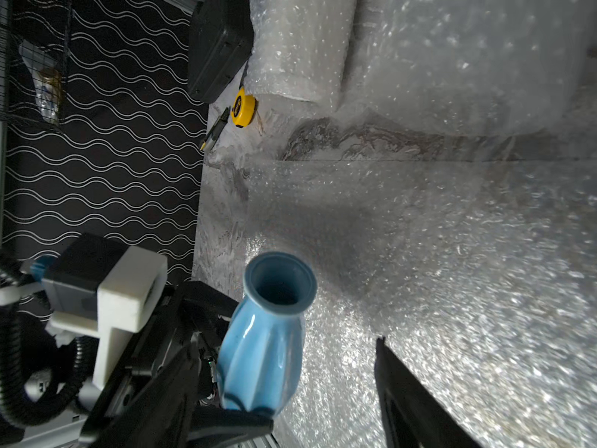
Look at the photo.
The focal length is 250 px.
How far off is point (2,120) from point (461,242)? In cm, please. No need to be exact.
76 cm
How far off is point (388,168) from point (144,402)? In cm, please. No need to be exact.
22 cm
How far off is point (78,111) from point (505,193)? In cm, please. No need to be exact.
76 cm
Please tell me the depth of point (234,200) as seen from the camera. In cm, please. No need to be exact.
48 cm
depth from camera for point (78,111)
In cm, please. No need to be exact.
54 cm
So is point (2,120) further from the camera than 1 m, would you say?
No
